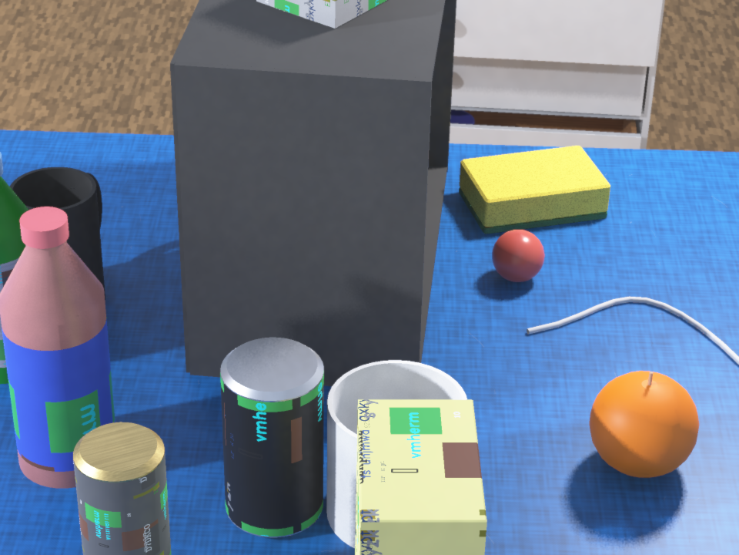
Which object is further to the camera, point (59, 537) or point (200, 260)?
point (200, 260)

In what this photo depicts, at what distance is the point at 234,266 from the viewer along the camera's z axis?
1192 mm

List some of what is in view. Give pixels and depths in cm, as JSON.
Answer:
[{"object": "can", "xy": [272, 436], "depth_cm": 105.1}, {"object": "sponge", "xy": [533, 189], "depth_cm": 142.1}]

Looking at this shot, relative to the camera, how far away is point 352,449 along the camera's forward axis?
41.46 inches

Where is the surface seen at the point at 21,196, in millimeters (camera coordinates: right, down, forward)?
(-270, -63, 1290)

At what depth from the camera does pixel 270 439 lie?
1053 mm

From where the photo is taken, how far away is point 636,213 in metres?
1.457

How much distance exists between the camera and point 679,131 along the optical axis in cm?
356.5

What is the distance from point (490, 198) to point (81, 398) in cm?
44.6

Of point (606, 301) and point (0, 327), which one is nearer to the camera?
point (0, 327)

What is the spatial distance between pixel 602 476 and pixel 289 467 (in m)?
0.235

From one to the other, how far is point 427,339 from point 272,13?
0.937 feet

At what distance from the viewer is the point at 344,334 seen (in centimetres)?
121.5

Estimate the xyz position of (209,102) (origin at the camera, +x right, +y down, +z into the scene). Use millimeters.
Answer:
(-108, -117, 1121)

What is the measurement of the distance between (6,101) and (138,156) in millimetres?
2191

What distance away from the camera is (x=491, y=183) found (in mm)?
1428

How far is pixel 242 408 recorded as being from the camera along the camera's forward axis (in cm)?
104.6
